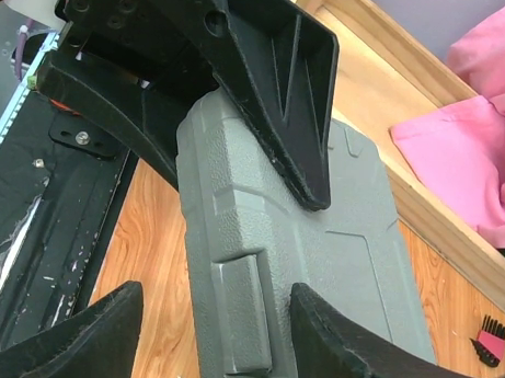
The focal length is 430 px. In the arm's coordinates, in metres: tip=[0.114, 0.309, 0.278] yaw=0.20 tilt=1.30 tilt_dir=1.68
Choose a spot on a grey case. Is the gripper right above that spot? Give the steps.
Grey case: pixel (254, 244)
Spot straight below the gripper: (211, 296)
Error right in the image ≈ 0.010 m
Error up in the image ≈ 0.015 m
Image right, in the arm's axes = (cos(yaw), sin(yaw)) = (cos(0.20), sin(0.20)) = (0.980, 0.199)
Image up, in the arm's axes = (-sin(yaw), cos(yaw)) = (-0.199, 0.980)
Move = error right × image right + error up × image up = 0.010 × (0.980, 0.199) + 0.015 × (-0.199, 0.980) = (0.007, 0.017) m
New position = tip + move = (0.114, 0.309) + (0.007, 0.017) = (0.121, 0.326) m
Length of the move = √(0.007² + 0.017²) = 0.018 m
Lined up (within 0.02 m)? 0.018 < 0.02, so yes
